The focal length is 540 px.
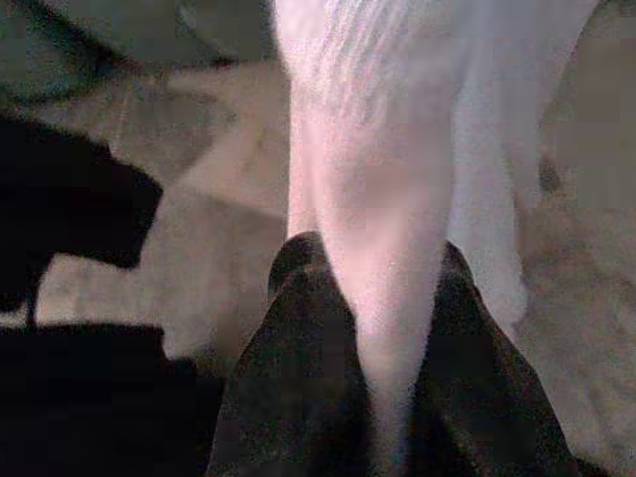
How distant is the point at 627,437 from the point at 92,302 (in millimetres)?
734

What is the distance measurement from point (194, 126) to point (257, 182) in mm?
143

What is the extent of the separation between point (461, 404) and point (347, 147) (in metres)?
0.030

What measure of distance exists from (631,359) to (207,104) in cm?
66.4

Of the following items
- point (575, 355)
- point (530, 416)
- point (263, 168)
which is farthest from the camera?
point (263, 168)

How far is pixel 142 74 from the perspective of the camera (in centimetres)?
87.8

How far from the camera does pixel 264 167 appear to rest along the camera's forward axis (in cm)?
78.8

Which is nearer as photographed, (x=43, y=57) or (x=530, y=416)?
(x=530, y=416)

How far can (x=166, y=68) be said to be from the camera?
840 millimetres

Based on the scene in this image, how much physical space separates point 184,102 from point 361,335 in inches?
32.85

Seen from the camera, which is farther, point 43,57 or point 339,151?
point 43,57

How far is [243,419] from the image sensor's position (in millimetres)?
57

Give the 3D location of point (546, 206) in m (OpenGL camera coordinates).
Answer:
(0.276, 0.039, -0.638)

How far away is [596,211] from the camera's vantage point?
0.620 m

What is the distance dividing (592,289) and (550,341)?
76mm

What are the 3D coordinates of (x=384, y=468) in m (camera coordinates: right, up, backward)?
(0.008, -0.026, -0.061)

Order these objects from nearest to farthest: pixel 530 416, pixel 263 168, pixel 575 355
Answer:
pixel 530 416 < pixel 575 355 < pixel 263 168

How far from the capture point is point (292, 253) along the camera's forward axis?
0.242 feet

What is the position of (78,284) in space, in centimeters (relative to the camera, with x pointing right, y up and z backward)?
(-37.4, -7.1, -83.9)

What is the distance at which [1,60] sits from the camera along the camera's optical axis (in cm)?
79.5

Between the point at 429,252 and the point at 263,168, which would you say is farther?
the point at 263,168

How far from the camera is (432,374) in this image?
59 mm

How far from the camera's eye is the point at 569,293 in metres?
0.607
